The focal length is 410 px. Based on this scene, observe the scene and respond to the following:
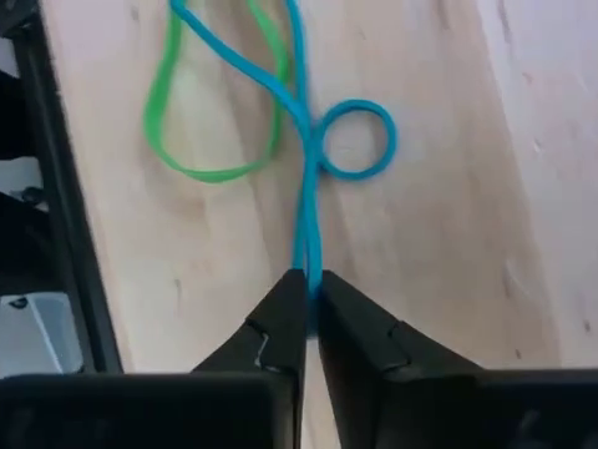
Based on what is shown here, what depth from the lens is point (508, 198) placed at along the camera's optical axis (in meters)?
0.098

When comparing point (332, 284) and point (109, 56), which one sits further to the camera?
point (109, 56)

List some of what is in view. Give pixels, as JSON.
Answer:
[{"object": "thin blue rubber band", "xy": [309, 187]}]

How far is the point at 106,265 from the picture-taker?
0.488ft

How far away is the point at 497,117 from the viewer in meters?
0.098

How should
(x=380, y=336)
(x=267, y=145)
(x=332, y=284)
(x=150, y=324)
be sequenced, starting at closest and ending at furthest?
(x=380, y=336)
(x=332, y=284)
(x=267, y=145)
(x=150, y=324)

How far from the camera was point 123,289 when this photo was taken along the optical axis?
0.481ft

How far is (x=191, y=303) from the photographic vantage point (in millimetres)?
136

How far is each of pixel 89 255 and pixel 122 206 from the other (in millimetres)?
26

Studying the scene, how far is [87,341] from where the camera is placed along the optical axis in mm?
156

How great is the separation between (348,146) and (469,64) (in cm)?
3.5

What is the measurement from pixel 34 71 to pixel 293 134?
0.373 ft

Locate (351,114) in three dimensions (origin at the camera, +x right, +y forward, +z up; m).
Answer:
(0.014, 0.110, 0.030)

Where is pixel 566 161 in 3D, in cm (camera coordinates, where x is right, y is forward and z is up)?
(6.0, 9.4, 1.4)

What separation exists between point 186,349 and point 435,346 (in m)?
0.097

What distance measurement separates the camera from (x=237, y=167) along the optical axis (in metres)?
0.125

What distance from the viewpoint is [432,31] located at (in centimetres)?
10.1

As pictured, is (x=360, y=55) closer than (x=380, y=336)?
No
